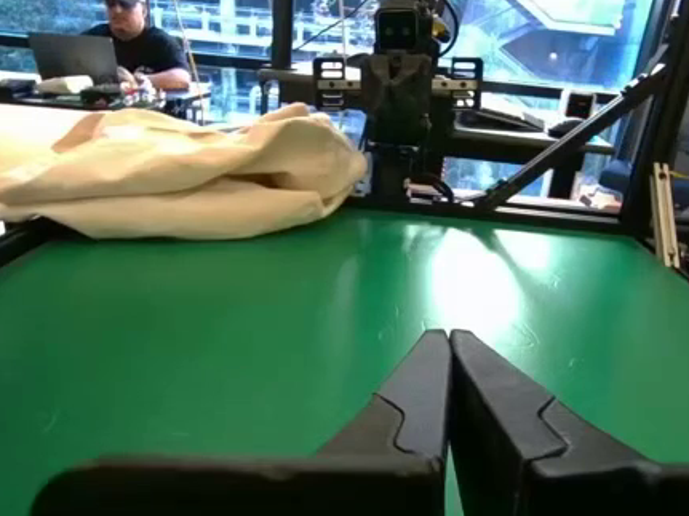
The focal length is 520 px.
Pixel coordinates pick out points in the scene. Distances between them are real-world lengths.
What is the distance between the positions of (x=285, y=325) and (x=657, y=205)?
0.538 metres

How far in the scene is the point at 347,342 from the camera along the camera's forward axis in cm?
40.4

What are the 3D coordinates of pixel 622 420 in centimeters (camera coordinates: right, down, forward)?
(19.0, 11.2, 33.7)

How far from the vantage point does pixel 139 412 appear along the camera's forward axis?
0.311 m

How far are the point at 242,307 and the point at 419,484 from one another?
416 millimetres

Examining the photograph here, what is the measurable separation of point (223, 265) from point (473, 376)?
443 mm

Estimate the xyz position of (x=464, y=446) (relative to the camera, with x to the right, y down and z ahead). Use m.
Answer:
(0.020, 0.031, 0.083)

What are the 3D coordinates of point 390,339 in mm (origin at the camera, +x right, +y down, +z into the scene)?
(38, 66, 414)

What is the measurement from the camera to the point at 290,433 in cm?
31.1

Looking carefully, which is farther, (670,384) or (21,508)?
(670,384)

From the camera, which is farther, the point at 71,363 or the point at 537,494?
the point at 71,363

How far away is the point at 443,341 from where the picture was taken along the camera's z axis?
9.8 cm

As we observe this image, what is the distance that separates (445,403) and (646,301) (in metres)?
0.535

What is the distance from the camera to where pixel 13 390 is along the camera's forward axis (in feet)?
1.048

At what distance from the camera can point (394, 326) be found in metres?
0.432

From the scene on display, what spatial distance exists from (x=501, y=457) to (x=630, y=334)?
45.2cm

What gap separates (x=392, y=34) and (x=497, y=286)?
0.936 ft

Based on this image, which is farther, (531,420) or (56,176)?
(56,176)

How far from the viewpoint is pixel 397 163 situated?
27.38 inches

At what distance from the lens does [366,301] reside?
46.6cm

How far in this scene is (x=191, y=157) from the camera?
581 millimetres

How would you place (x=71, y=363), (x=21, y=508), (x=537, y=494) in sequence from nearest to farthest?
1. (x=537, y=494)
2. (x=21, y=508)
3. (x=71, y=363)

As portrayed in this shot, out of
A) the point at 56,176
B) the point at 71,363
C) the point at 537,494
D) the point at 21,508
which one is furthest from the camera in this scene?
the point at 56,176
